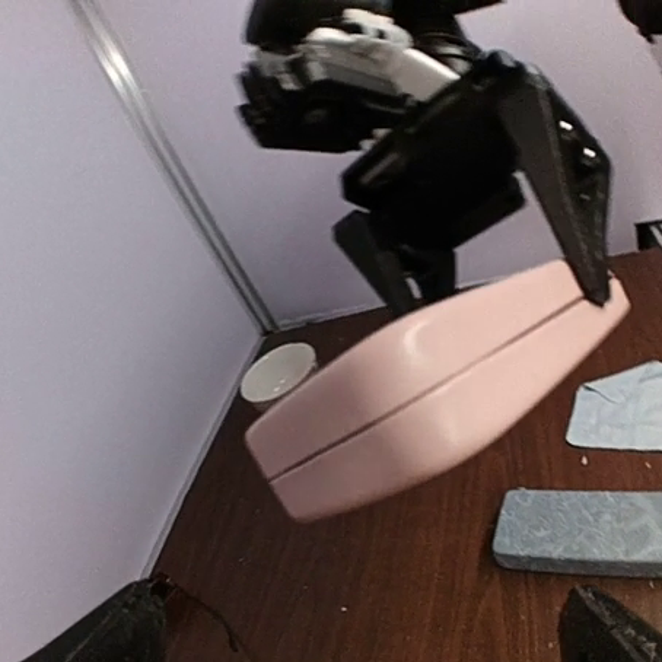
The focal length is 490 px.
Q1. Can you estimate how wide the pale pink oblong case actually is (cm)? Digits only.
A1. 2.9

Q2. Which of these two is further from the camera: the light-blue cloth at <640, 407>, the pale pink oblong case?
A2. light-blue cloth

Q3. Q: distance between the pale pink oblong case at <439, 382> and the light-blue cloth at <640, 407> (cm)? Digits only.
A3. 46.0

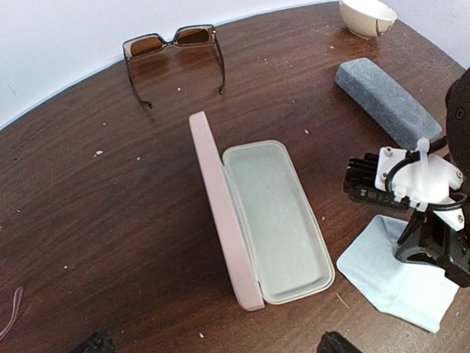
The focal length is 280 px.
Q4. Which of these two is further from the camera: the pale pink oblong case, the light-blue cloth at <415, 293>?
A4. light-blue cloth

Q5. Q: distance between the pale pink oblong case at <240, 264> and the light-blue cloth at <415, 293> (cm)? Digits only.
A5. 20.2

